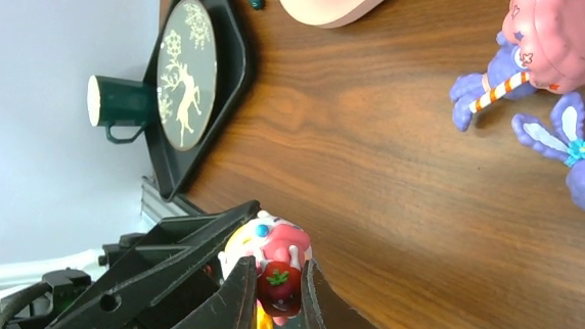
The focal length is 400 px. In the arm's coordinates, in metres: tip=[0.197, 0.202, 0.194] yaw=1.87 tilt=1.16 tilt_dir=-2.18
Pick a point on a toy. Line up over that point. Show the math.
Toy: at (549, 39)
Spot straight below the gripper: (513, 231)
Offset right in the image ≈ 0.040 m
Offset up in the image ≈ 0.095 m
Image right, in the arm's axes = (cos(yaw), sin(yaw)) = (cos(1.87), sin(1.87)) = (-0.295, 0.956)
Image up, in the arm's axes = (-sin(yaw), cos(yaw)) = (-0.956, -0.295)
Move = offset right × image right + offset up × image up = 0.040 × (-0.295, 0.956) + 0.095 × (-0.956, -0.295) = (-0.103, 0.010) m
New position = tip + move = (0.197, 0.202) + (-0.103, 0.010) = (0.094, 0.212) m
Length of the move = √((-0.103)² + 0.010²) = 0.103 m
Lined up before the move (within 0.02 m)? 0.103 ≥ 0.02, so no
